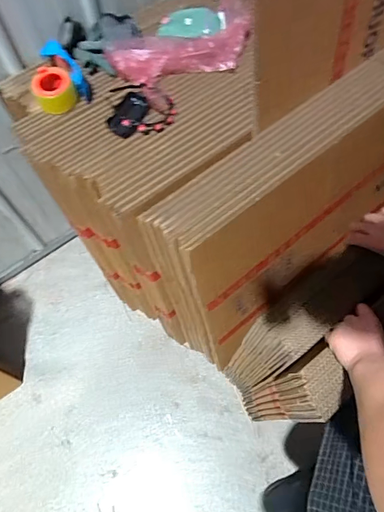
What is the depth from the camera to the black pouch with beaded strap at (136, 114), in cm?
86.4
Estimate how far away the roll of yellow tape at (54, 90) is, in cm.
88.3
